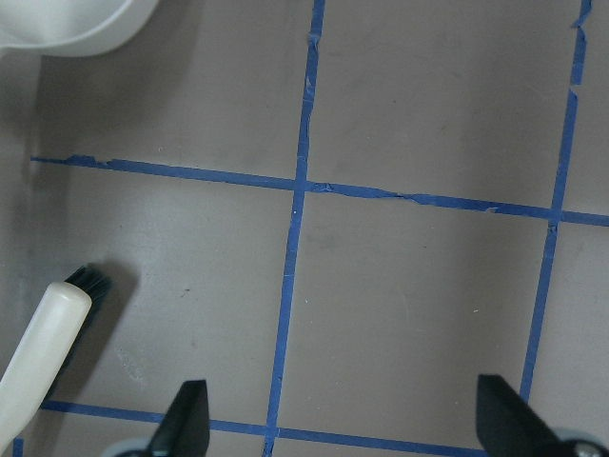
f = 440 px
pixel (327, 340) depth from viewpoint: 42.1 centimetres
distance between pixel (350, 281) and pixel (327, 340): 6.1 centimetres
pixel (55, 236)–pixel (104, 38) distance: 18.5 centimetres
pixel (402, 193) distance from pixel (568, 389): 24.9 centimetres
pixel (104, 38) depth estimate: 36.4 centimetres
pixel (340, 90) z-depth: 40.0 centimetres
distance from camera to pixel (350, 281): 41.6 centimetres
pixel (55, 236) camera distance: 41.4 centimetres
